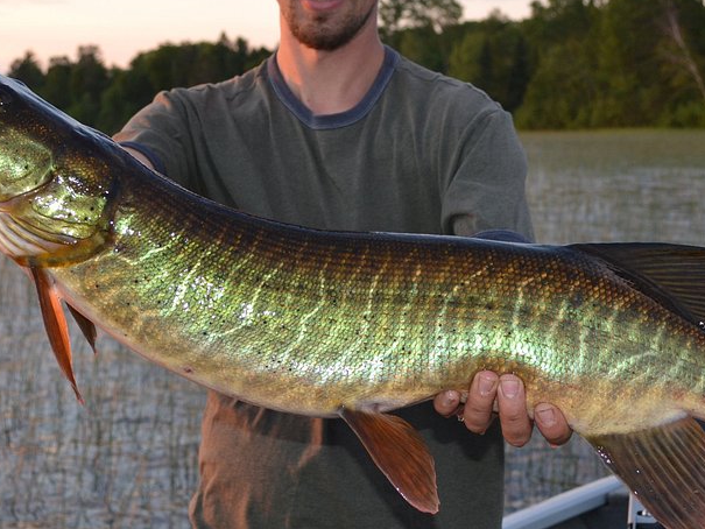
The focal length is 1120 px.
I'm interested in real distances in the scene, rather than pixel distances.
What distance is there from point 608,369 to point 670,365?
0.13 m

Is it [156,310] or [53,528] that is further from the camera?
[53,528]

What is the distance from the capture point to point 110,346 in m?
11.2

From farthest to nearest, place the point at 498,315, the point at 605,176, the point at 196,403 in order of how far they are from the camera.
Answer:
the point at 605,176, the point at 196,403, the point at 498,315

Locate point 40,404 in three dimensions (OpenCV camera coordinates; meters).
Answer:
(-2.56, 1.14, 9.36)

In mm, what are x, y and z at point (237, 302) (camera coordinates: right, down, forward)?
(-237, 76, 2320)

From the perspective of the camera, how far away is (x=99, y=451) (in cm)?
821

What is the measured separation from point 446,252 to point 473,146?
0.33 m

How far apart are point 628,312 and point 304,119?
2.96 feet

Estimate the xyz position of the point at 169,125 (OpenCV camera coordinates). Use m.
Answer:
(-0.45, -0.34, 2.75)

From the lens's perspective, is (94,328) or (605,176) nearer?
(94,328)

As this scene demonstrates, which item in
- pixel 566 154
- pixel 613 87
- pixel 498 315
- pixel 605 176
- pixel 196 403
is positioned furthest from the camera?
pixel 613 87

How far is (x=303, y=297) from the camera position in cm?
233

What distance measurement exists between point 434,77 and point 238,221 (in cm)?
70

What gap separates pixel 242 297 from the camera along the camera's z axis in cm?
232

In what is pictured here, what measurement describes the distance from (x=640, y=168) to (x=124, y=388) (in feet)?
78.6

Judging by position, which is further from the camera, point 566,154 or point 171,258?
point 566,154

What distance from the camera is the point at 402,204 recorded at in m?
2.68

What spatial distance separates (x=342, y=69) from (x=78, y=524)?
514 cm

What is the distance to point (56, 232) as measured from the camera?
2.32 metres

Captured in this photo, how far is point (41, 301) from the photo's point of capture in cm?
239

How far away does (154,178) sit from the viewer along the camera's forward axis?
237cm

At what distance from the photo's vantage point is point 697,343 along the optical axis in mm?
2352
